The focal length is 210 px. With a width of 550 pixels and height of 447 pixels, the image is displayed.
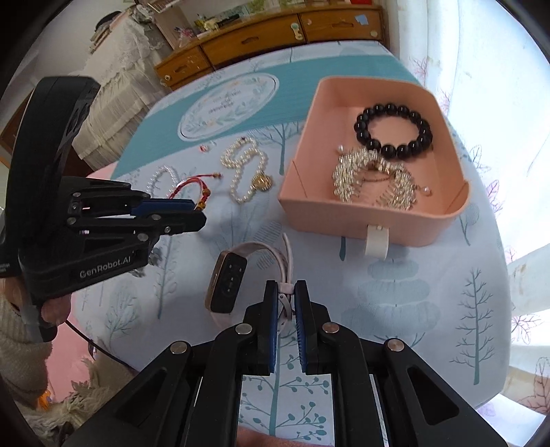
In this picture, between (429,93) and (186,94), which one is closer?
(429,93)

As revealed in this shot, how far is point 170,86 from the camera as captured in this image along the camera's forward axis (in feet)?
2.846

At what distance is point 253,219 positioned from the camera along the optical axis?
19.0cm

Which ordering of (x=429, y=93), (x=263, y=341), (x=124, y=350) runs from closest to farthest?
1. (x=263, y=341)
2. (x=429, y=93)
3. (x=124, y=350)

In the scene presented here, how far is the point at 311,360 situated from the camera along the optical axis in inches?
2.51

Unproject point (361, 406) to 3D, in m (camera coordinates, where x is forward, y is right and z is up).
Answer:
(0.039, 0.021, -0.045)

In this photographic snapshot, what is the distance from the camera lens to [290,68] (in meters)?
0.302

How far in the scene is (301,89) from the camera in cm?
25.9

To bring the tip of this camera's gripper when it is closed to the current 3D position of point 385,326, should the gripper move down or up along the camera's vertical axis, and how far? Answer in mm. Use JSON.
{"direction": "down", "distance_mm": 27}

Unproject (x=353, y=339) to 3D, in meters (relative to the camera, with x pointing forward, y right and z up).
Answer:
(0.069, 0.026, -0.038)

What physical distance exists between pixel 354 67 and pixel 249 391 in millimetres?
454

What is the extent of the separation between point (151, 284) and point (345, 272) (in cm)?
20.4

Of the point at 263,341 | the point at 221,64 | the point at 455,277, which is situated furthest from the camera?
the point at 221,64

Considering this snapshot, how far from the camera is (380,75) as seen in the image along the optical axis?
9.20 inches

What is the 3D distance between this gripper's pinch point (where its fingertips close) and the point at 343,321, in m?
0.048

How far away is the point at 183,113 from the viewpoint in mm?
348

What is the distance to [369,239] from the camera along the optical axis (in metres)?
0.123

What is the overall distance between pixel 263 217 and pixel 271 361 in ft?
0.453

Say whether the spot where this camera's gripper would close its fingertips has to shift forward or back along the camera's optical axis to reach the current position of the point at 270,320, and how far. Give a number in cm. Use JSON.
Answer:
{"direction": "back", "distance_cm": 4.7}

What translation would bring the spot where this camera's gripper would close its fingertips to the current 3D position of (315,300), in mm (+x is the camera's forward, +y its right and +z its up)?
(18, 22, -11)

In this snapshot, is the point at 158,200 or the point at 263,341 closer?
the point at 263,341

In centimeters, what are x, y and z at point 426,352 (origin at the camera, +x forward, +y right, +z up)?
(10.7, 10.2, -8.3)

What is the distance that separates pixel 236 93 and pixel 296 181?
292 millimetres

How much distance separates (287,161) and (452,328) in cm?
21.3

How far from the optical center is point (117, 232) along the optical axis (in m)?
0.084

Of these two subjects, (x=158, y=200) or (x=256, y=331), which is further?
(x=158, y=200)

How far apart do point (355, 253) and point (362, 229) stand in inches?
0.91
